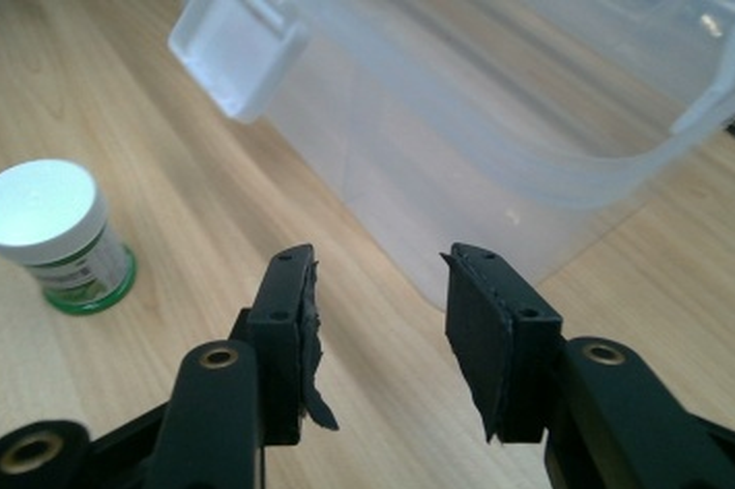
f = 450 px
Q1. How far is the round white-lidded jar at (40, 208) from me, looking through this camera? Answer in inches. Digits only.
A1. 6.2

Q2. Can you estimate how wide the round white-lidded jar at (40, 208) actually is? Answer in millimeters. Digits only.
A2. 36

